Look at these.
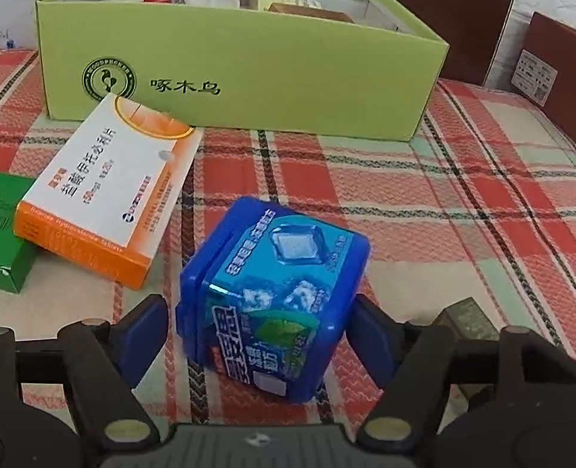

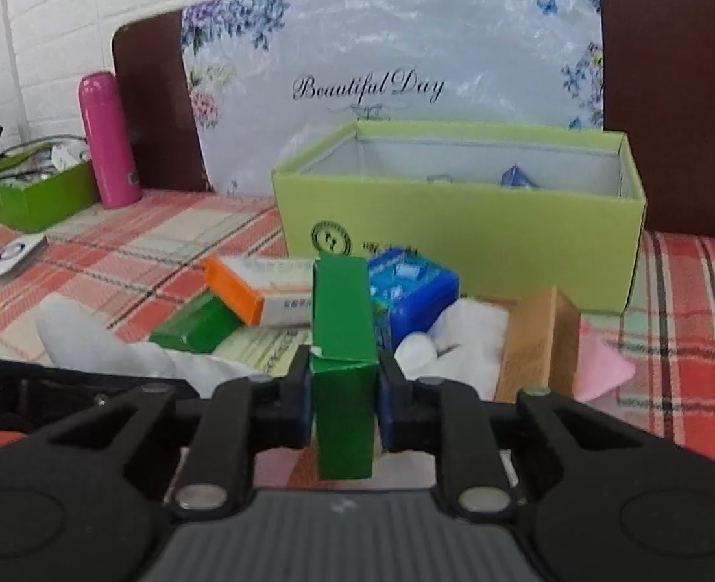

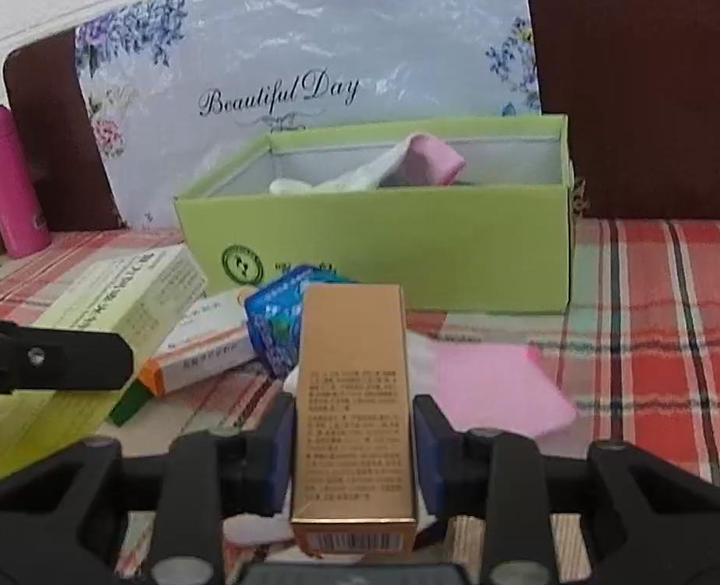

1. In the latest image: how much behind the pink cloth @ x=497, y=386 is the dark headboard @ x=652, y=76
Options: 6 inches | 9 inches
6 inches
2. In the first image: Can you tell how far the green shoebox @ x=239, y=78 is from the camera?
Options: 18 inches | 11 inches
11 inches
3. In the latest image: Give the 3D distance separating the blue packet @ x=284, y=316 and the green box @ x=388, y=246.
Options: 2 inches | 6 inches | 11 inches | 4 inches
4 inches
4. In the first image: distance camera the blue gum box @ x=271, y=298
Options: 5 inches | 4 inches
5 inches
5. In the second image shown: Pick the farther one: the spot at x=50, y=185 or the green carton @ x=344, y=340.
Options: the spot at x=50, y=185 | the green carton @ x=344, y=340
the spot at x=50, y=185
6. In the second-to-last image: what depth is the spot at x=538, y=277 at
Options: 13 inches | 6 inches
13 inches
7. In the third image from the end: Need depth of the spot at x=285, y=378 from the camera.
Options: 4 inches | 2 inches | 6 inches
6 inches
